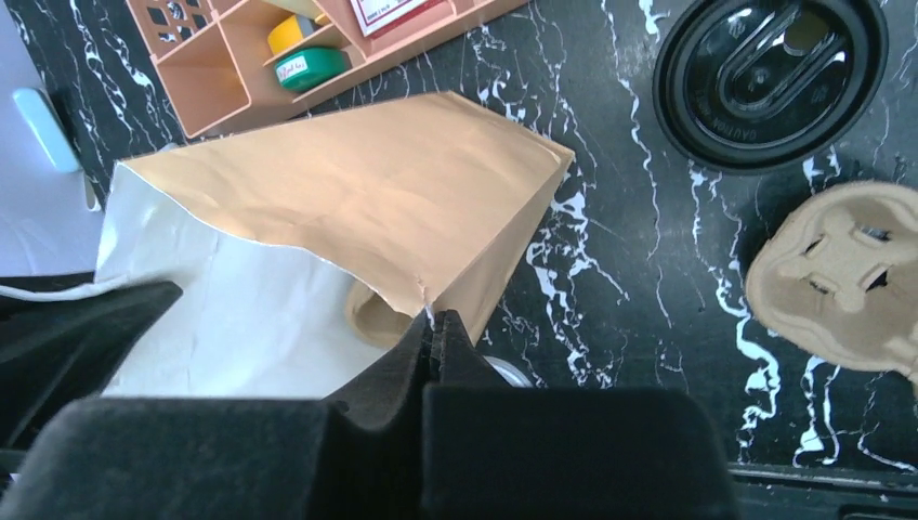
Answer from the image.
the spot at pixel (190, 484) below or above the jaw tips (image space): Below.
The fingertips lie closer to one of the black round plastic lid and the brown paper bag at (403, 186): the brown paper bag.
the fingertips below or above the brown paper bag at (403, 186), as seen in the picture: Below.
